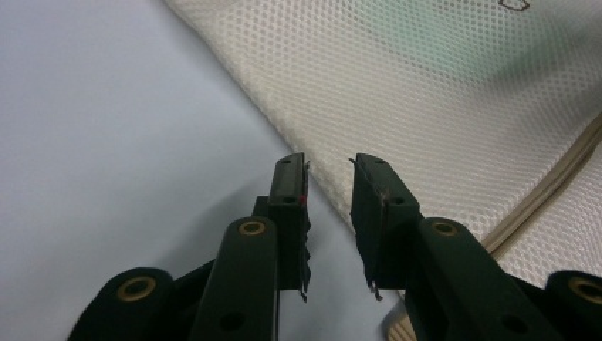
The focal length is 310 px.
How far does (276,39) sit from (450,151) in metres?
0.106

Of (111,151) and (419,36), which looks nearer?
(111,151)

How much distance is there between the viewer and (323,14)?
0.565 feet

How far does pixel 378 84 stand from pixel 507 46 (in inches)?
3.72

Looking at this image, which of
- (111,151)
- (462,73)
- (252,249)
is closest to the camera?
(252,249)

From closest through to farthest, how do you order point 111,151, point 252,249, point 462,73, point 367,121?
1. point 252,249
2. point 111,151
3. point 367,121
4. point 462,73

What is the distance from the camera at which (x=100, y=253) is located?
0.365ft

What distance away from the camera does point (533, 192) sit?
153 millimetres

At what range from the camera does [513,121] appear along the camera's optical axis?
174mm

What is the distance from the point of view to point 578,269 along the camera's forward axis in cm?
14.1

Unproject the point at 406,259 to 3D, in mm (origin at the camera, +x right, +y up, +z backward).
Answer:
(26, -22, -75)

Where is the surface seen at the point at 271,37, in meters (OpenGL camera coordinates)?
(-0.015, 0.068, -0.158)

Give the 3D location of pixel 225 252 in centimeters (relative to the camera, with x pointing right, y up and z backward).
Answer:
(-1.6, -1.7, -6.3)

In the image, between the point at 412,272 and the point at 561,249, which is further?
the point at 561,249

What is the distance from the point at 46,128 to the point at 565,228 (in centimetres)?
24.1

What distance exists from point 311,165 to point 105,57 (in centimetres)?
11.3

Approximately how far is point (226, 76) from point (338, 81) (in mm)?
57

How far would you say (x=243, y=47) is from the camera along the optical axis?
152mm

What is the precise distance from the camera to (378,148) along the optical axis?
0.489 ft

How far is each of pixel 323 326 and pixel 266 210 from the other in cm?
5.7

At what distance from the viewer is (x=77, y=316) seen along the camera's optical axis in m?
0.102

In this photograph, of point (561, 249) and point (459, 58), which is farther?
point (459, 58)

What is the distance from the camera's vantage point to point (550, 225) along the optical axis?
0.148m
